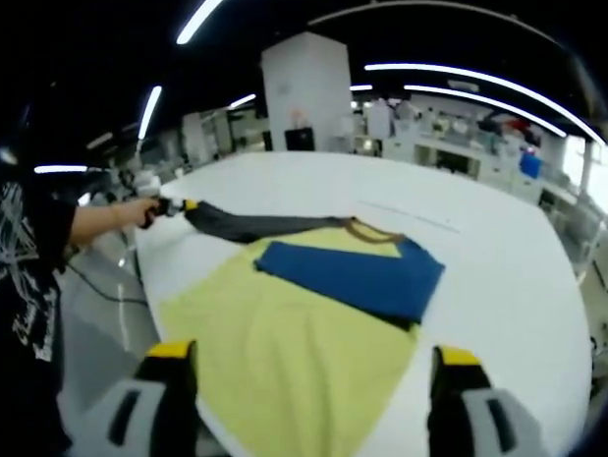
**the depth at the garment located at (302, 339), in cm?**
Its depth is about 23.1 centimeters.

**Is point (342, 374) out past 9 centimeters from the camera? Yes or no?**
yes

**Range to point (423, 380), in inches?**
About 6.1 inches.

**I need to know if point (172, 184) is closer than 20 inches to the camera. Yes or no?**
no

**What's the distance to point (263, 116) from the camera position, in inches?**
About 124.6 inches.

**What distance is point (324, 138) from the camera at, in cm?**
About 294.2 centimeters from the camera.

